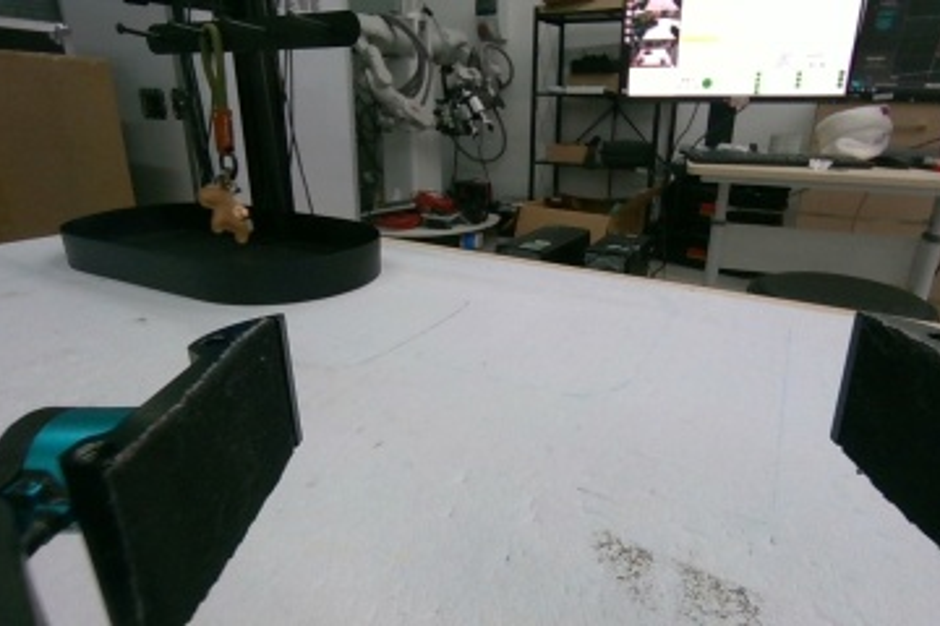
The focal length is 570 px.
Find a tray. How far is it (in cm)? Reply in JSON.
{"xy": [110, 251], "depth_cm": 42.4}
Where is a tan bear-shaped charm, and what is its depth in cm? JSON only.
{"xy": [218, 199], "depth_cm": 49.0}
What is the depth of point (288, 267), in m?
0.38
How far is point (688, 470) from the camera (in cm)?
22.1
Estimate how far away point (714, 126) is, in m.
1.68
